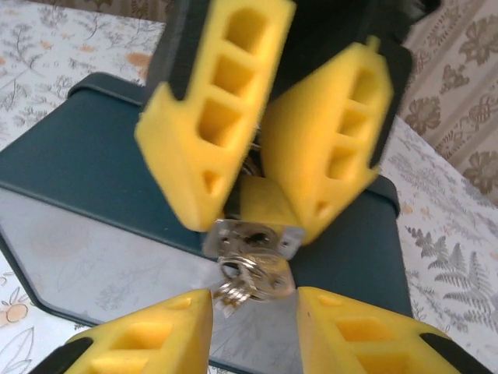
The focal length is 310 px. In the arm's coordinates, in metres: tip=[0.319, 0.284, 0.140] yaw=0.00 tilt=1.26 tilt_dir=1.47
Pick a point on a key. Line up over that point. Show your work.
Key: at (253, 280)
Where the gripper would land: (255, 302)
Offset right in the picture ≈ -0.005 m
Offset up in the picture ≈ -0.001 m
Picture right, in the arm's axes = (cos(yaw), sin(yaw)) = (cos(0.00), sin(0.00)) = (1.000, 0.000)
Picture up, in the arm's axes = (-sin(yaw), cos(yaw)) = (0.000, 1.000)
Move = offset right × picture right + offset up × picture up = -0.005 × (1.000, 0.000) + (-0.001) × (0.000, 1.000) = (-0.005, -0.001) m
Target = tip + move = (0.319, 0.284) + (-0.005, -0.001) = (0.314, 0.283) m
Length of the move = √((-0.005)² + (-0.001)²) = 0.005 m
Lined up before moving (within 0.02 m)? 0.005 < 0.02, so yes
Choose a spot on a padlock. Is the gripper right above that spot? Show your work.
Padlock: at (261, 204)
Where the gripper would land: (255, 302)
Offset right in the picture ≈ -0.005 m
Offset up in the picture ≈ 0.020 m
Picture right, in the arm's axes = (cos(yaw), sin(yaw)) = (cos(0.00), sin(0.00)) = (1.000, 0.000)
Picture up, in the arm's axes = (-sin(yaw), cos(yaw)) = (0.000, 1.000)
Move = offset right × picture right + offset up × picture up = -0.005 × (1.000, 0.000) + 0.020 × (0.000, 1.000) = (-0.005, 0.020) m
Target = tip + move = (0.319, 0.284) + (-0.005, 0.020) = (0.314, 0.304) m
Length of the move = √((-0.005)² + 0.020²) = 0.021 m
Lined up (within 0.02 m)? 0.021 ≥ 0.02, so no
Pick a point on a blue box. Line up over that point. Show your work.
Blue box: at (93, 171)
Where the gripper would land: (255, 302)
Offset right in the picture ≈ -0.061 m
Offset up in the picture ≈ 0.040 m
Picture right, in the arm's axes = (cos(yaw), sin(yaw)) = (cos(0.00), sin(0.00)) = (1.000, 0.000)
Picture up, in the arm's axes = (-sin(yaw), cos(yaw)) = (0.000, 1.000)
Move = offset right × picture right + offset up × picture up = -0.061 × (1.000, 0.000) + 0.040 × (0.000, 1.000) = (-0.061, 0.040) m
Target = tip + move = (0.319, 0.284) + (-0.061, 0.040) = (0.258, 0.324) m
Length of the move = √((-0.061)² + 0.040²) = 0.073 m
Lined up before moving (within 0.02 m)? 0.073 ≥ 0.02, so no
